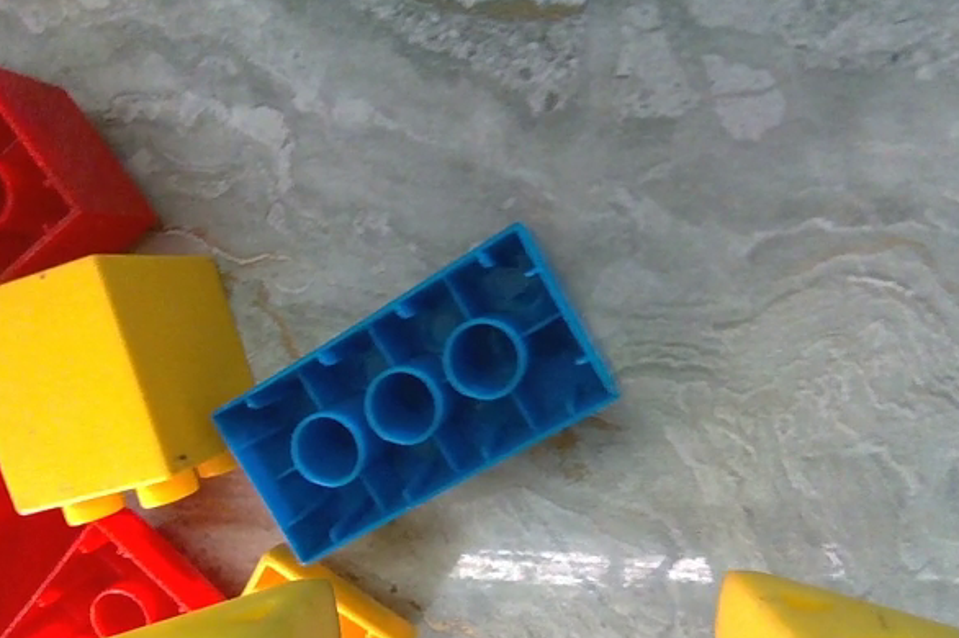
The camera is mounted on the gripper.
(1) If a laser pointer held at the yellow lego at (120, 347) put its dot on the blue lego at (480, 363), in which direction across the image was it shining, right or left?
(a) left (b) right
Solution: b
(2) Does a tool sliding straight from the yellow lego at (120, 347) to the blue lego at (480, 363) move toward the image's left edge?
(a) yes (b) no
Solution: b
